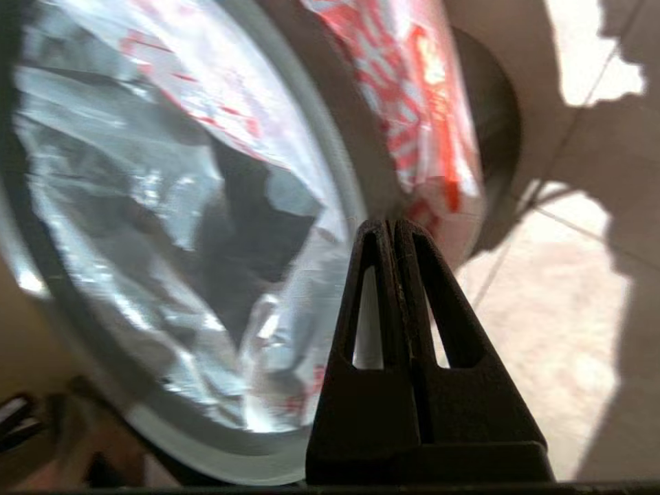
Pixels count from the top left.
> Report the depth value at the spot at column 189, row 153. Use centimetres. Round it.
23 cm.
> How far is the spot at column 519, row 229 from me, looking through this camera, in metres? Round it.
0.38 m.
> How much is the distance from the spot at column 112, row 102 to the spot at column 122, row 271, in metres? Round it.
0.10 m.
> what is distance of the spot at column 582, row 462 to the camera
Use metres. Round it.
0.43 m.
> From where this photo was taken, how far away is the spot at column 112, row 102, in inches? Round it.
9 in.
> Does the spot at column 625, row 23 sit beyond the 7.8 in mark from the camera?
Yes.
